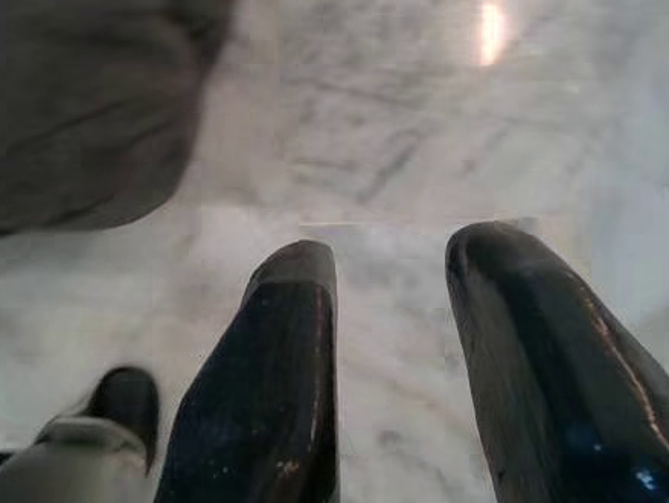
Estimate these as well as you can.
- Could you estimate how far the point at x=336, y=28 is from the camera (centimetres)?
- approximately 66.3 centimetres
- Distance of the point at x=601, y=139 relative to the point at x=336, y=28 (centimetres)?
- approximately 35.6 centimetres
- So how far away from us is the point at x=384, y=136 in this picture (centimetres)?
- approximately 68.0 centimetres
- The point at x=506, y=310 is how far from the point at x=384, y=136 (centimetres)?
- approximately 62.1 centimetres
